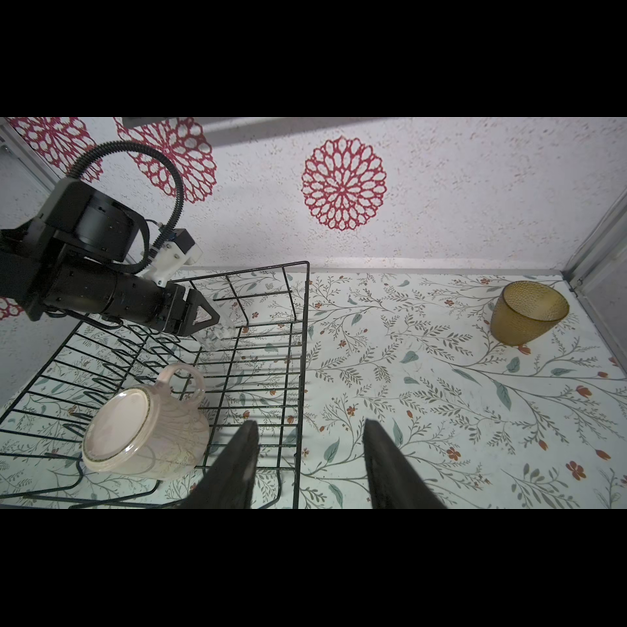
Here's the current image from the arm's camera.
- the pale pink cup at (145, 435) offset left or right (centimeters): 17.4 to the left
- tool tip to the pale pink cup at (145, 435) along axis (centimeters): 9.0
